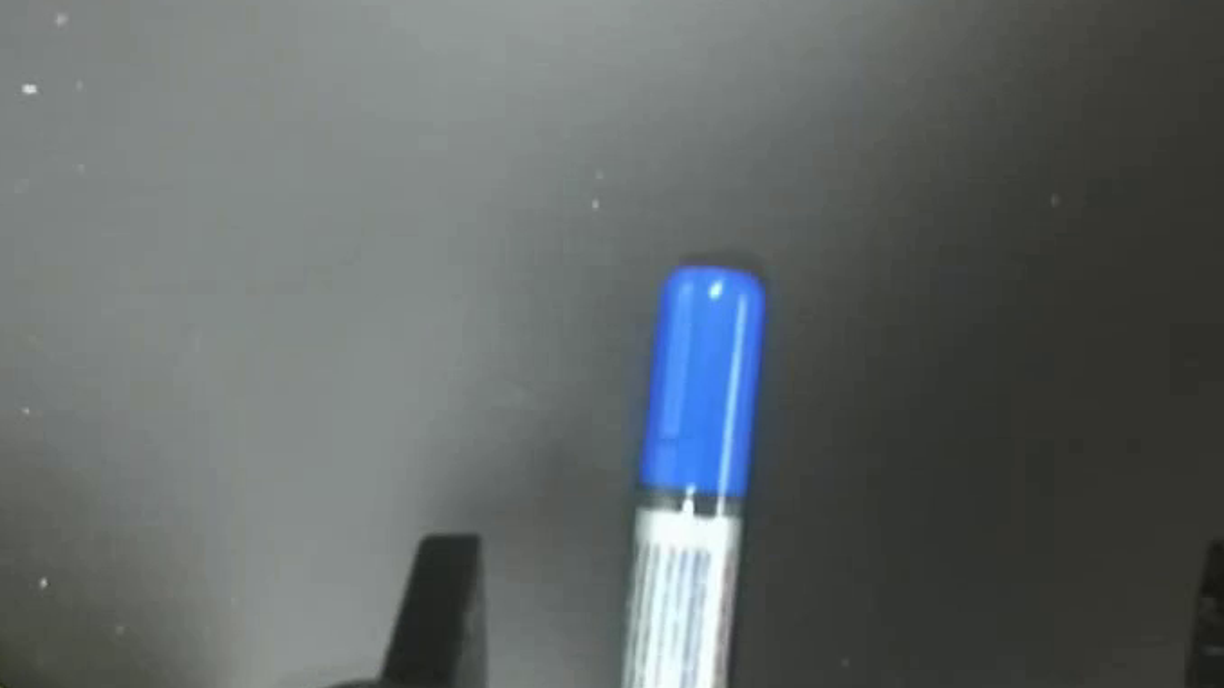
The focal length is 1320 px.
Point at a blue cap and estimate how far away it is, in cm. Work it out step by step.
Pixel: (715, 304)
Edges: (691, 491), (717, 267)
Size in pixels = √((717 - 691)² + (491 - 267)²) = 226 px
True size ≈ 3.7 cm
Depth = focal length · true size / size in pixels = 1320 · 3.7 / 226 = 21.6 cm
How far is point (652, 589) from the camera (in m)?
0.218
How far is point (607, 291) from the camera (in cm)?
22.6
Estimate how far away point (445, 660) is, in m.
0.126
